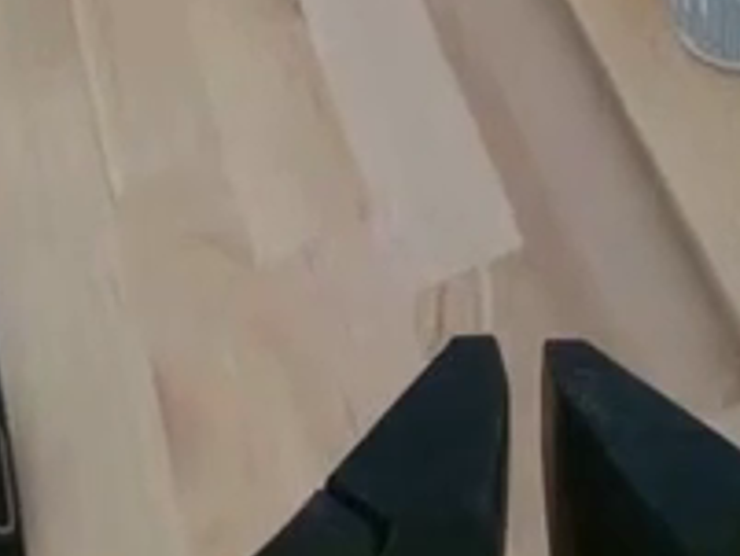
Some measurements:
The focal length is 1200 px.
Depth estimate for the spot at [454, 27], please.
Answer:
45.2 centimetres.
I'd like the distance from the camera to the spot at [351, 86].
Answer:
45.4 centimetres.
Camera distance of the spot at [734, 473]?
Answer:
7.8 centimetres.
which one is more distant the spot at [730, 60] or the spot at [344, 266]
Answer:
The spot at [344, 266].
the spot at [90, 204] further than 26 centimetres from cam
Return a boolean.
Answer:
True
Depth to the spot at [450, 182], please.
Answer:
42.5 centimetres.
How far does the spot at [351, 86] sit from the spot at [90, 204]?
Answer:
11.1 centimetres.
